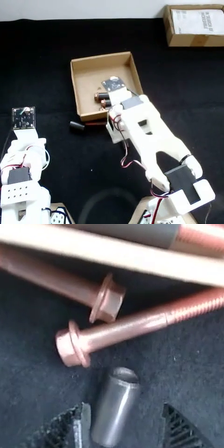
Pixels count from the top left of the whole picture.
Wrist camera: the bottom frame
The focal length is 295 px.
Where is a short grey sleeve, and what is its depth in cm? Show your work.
Pixel: (115, 406)
Endpoints: (99, 445), (128, 368)
Apparent size = √((128 - 99)² + (445 - 368)²) = 82 px
Actual size ≈ 4.3 cm
Depth = focal length × actual size / apparent size = 295 × 4.3 / 82 = 15.5 cm
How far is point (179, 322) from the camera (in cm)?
13.5
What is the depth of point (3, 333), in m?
0.138
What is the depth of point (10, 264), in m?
0.122
